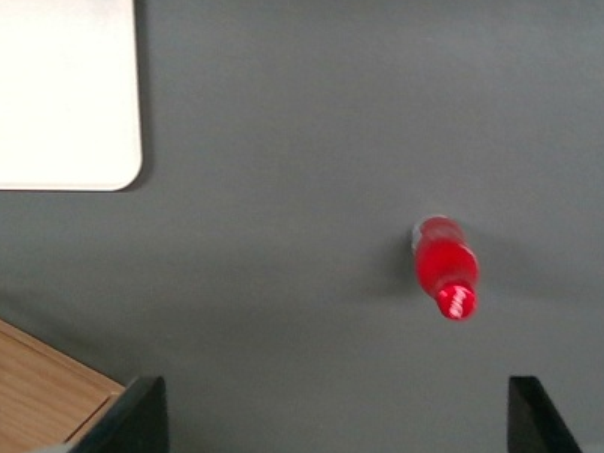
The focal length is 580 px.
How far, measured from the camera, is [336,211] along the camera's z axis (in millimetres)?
597

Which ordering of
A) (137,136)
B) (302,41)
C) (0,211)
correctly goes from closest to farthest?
(302,41) → (137,136) → (0,211)

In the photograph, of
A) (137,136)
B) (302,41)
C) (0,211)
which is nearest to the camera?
(302,41)

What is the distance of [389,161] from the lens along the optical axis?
1.895 ft

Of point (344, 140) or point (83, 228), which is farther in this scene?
point (83, 228)

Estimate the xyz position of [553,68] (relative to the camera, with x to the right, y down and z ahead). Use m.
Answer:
(0.245, -0.155, 0.535)

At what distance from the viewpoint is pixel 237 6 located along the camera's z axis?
1.853ft

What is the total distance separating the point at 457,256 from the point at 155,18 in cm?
37.3

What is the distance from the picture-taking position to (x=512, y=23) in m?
0.531

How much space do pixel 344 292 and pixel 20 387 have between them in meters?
0.324

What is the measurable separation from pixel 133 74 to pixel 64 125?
9.1cm

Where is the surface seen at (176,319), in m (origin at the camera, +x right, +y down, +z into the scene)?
(-0.132, 0.099, 0.647)

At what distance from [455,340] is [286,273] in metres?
0.192

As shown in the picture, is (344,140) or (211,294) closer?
(344,140)

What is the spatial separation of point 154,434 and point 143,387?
0.040 ft

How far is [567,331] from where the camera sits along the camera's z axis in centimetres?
59.2

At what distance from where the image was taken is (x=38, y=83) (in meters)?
0.609

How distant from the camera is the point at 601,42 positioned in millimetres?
523

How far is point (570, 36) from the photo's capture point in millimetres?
526

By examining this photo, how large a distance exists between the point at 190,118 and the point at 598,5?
41.7 cm

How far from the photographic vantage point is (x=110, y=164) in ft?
2.025

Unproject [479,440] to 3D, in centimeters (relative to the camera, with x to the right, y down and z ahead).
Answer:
(19.5, 23.4, 63.2)

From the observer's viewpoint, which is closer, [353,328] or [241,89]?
[241,89]
